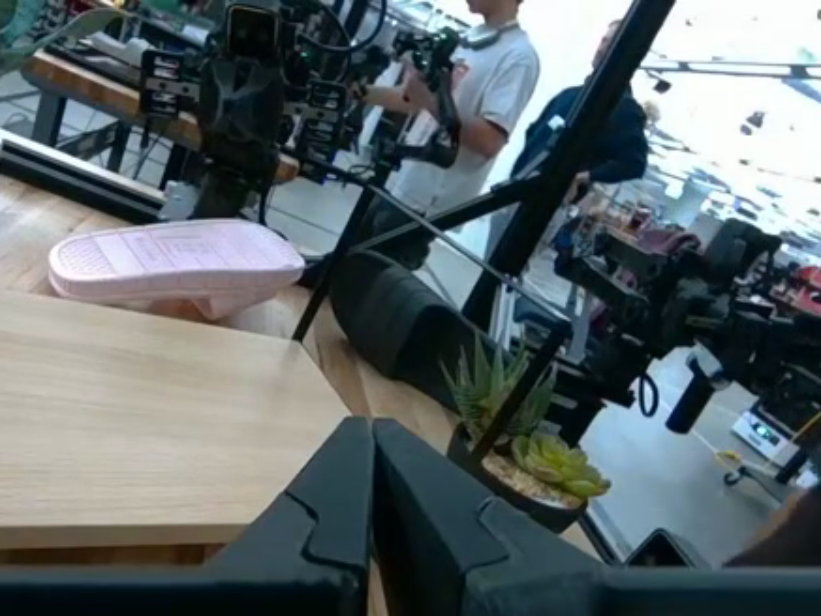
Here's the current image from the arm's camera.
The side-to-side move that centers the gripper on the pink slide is 11 cm left.
